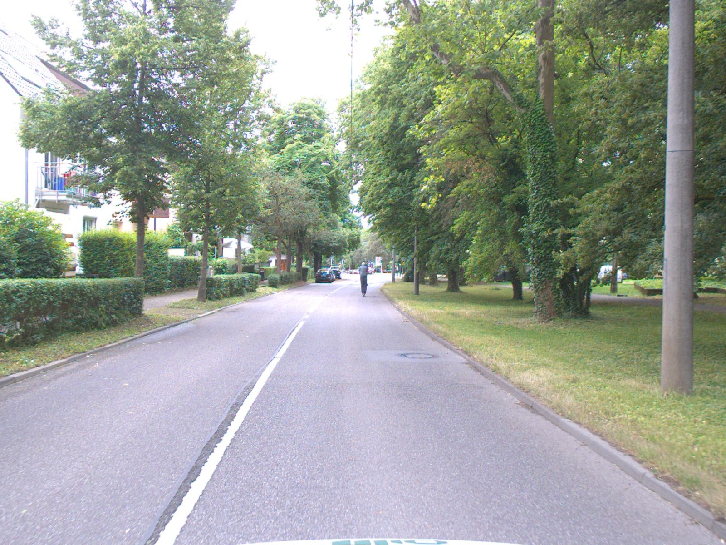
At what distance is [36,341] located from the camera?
12503mm

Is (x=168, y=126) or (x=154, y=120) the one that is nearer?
(x=154, y=120)

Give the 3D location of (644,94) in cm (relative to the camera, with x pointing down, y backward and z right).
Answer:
(-237, -1028, 393)

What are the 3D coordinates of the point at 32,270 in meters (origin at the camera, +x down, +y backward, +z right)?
(-0.05, -20.23, -9.19)

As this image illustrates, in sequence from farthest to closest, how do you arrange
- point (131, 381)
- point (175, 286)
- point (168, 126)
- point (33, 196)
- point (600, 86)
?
point (175, 286)
point (33, 196)
point (168, 126)
point (600, 86)
point (131, 381)

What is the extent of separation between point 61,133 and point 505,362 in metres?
12.0

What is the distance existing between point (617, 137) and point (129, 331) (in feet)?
36.9

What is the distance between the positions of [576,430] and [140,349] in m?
9.42

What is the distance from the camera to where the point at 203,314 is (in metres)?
23.8

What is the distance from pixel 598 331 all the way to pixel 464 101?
737 centimetres

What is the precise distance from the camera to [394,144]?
38.2 metres

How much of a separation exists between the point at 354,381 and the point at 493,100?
13235 millimetres

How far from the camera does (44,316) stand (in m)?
13.0

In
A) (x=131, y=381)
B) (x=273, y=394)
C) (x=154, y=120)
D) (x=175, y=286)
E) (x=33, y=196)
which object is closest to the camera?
(x=273, y=394)

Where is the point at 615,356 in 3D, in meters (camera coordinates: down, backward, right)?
(1.35, -12.44, 4.25)

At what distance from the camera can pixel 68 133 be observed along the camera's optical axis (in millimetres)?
17228

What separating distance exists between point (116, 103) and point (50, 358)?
9076 mm

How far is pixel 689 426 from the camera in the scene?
6570 mm

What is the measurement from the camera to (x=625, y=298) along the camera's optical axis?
34974 mm

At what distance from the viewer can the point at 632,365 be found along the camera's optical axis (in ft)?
37.3

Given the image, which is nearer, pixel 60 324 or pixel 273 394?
pixel 273 394

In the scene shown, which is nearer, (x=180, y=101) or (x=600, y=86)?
(x=600, y=86)

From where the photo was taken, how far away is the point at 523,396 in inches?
354
